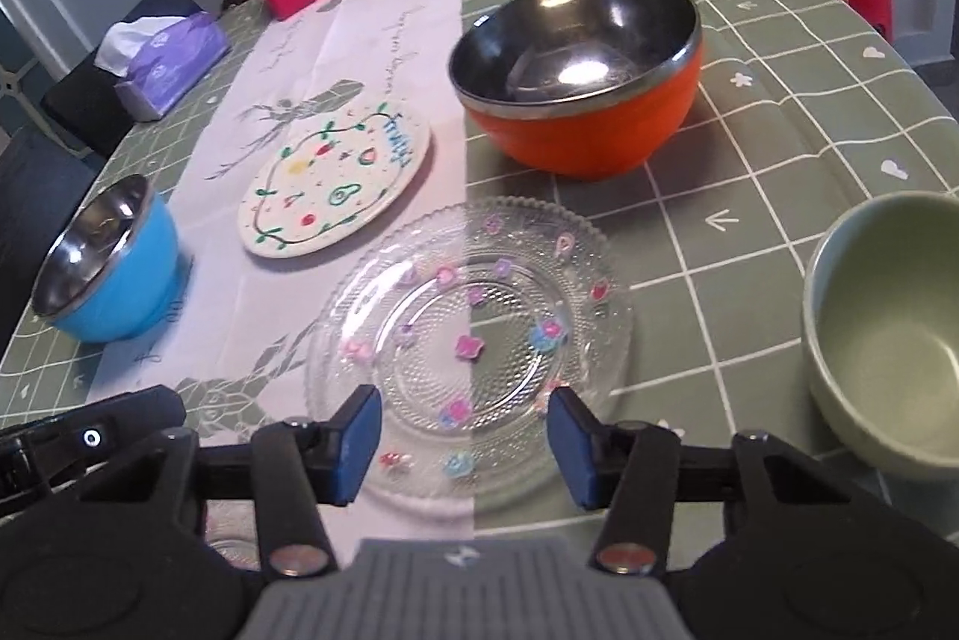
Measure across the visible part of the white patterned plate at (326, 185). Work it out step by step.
Actual size: about 14.5 cm
Opposite edges: (246, 249), (415, 112)
Apparent size = sqrt((415 - 246)^2 + (249 - 112)^2) = 218 px
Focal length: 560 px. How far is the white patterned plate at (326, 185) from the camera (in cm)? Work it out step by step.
Depth = focal length * actual size / apparent size = 560 * 14.5 / 218 = 37.2 cm
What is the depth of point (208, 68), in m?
0.69
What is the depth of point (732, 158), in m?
0.26
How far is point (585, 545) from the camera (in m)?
0.17
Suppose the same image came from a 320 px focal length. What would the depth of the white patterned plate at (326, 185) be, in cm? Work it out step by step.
Depth = focal length * actual size / apparent size = 320 * 14.5 / 218 = 21.3 cm
